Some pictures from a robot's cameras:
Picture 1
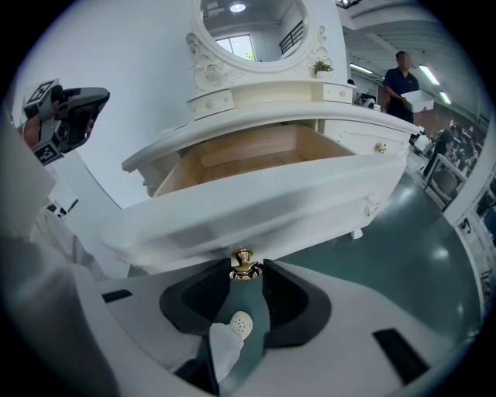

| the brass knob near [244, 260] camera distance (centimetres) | 10 |
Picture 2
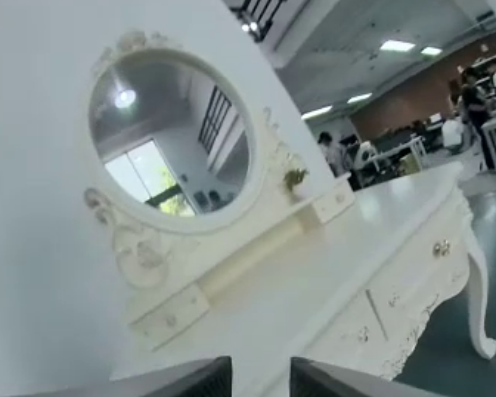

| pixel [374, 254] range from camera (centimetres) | 30 |
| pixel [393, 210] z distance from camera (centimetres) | 43 |
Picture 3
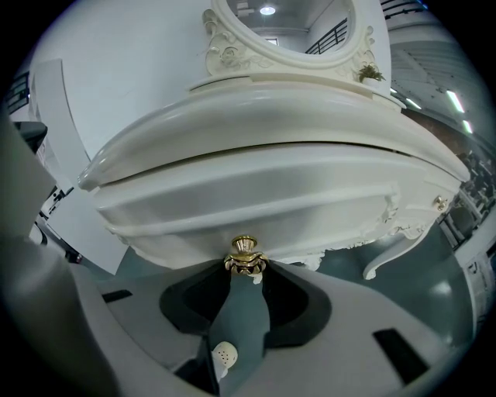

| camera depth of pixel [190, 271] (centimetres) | 7 |
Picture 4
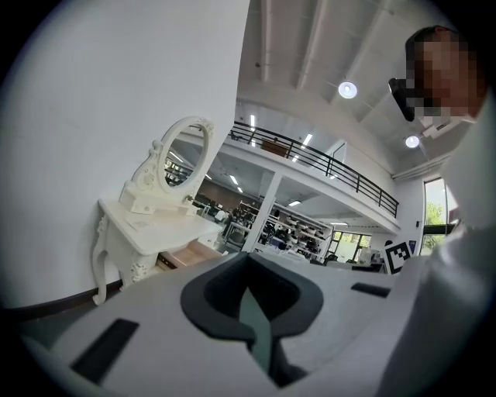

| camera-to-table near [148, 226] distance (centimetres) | 45 |
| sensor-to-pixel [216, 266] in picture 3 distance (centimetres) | 9 |
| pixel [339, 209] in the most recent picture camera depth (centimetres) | 346 |
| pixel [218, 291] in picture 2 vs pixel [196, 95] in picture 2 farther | pixel [196, 95] in picture 2 |
